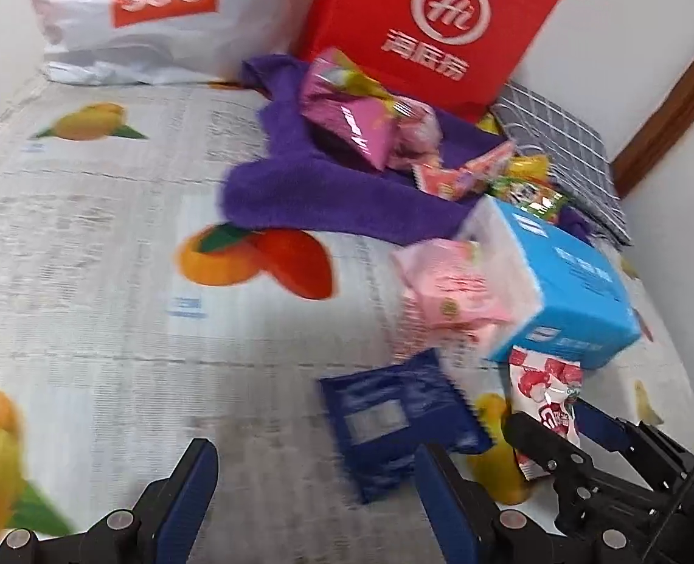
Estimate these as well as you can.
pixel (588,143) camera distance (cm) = 56
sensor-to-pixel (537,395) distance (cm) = 18
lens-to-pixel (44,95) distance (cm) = 22
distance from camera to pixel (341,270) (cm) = 21
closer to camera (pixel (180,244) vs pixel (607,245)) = pixel (180,244)
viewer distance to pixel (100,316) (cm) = 13
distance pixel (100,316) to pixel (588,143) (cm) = 75
